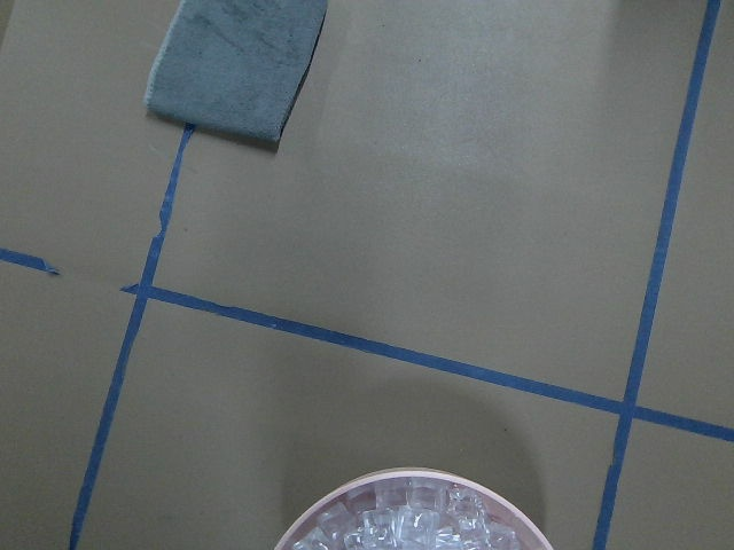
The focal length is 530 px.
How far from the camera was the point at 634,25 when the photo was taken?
44.5cm

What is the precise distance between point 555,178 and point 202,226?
29.6 cm

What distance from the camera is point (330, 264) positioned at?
43.8 cm

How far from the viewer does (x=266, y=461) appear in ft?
1.396

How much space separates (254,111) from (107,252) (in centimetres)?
17.1

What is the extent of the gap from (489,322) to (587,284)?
0.085m

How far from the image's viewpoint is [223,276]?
17.32 inches

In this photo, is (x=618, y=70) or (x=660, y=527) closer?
(x=660, y=527)

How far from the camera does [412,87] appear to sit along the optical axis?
1.468 ft

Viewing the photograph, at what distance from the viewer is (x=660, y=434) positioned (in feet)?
1.369

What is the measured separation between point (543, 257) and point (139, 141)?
13.87 inches

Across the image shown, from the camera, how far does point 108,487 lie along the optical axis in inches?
16.85

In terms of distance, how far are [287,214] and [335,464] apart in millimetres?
207

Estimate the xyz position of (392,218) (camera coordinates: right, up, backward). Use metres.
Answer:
(0.020, 0.046, -0.439)

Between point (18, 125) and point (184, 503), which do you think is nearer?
point (184, 503)

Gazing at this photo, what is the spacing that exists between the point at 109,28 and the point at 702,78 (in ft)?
1.664

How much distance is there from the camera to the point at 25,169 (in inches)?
17.84

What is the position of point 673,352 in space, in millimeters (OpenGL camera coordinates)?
(243, -63, -422)

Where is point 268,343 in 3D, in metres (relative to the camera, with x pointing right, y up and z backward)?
(-0.081, -0.057, -0.434)

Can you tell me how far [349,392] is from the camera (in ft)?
1.405

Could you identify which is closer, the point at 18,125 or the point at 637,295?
the point at 637,295
